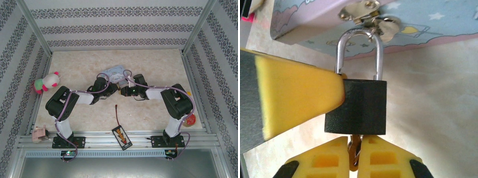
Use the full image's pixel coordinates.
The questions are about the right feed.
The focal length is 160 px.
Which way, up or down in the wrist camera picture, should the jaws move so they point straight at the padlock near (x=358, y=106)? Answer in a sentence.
Move up in the image.

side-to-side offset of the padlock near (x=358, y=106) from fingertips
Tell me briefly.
Roughly 0.4 cm to the right for the padlock near (x=358, y=106).

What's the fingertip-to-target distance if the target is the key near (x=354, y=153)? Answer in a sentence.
Distance is 2.1 cm.

